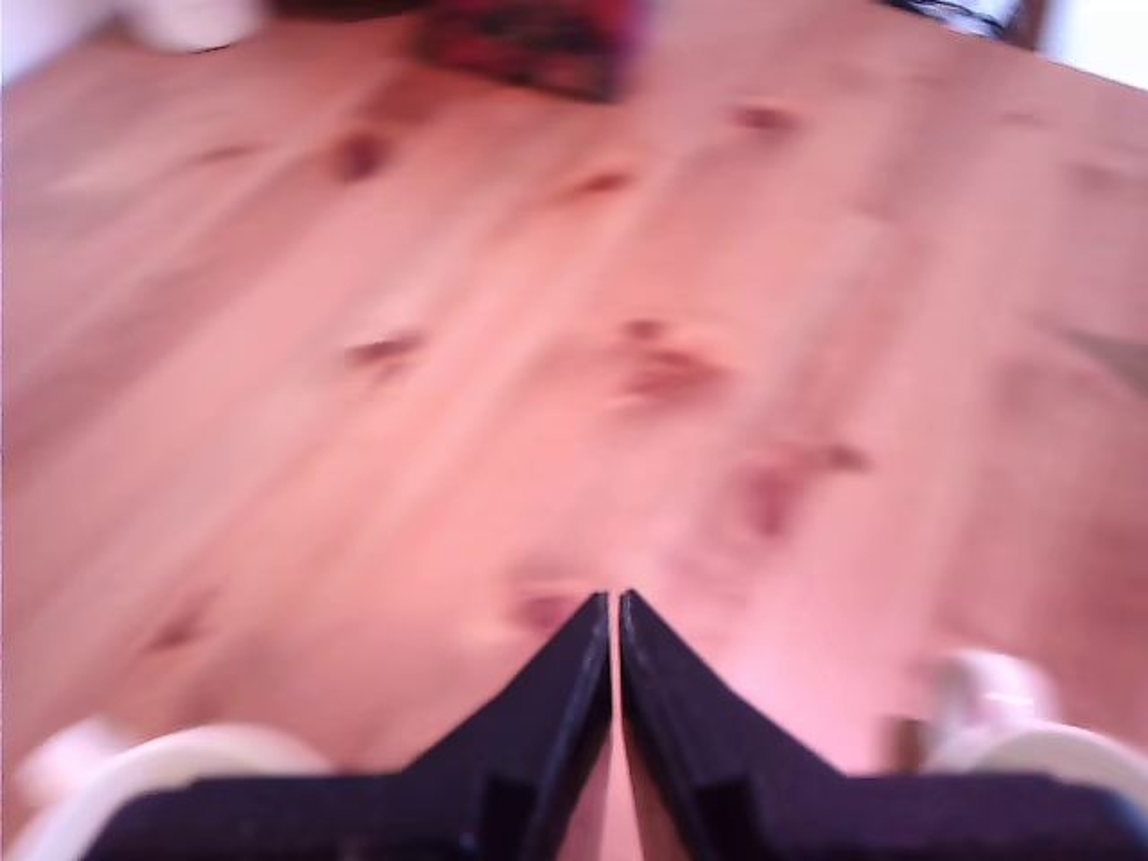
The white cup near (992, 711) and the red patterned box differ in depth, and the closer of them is the white cup.
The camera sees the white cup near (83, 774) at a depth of 21.6 centimeters.
